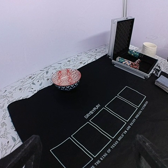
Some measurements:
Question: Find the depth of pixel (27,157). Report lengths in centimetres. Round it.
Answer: 7 cm

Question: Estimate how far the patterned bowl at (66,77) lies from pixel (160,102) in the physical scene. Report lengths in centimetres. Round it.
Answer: 41 cm

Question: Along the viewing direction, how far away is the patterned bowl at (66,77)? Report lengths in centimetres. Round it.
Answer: 52 cm

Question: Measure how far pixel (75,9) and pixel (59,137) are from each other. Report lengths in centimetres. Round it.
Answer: 62 cm

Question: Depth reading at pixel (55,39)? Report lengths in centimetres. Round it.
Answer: 60 cm

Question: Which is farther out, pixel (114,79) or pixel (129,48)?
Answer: pixel (129,48)

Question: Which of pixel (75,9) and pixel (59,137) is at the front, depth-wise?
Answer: pixel (59,137)

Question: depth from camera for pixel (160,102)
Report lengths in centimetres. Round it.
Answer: 40 cm

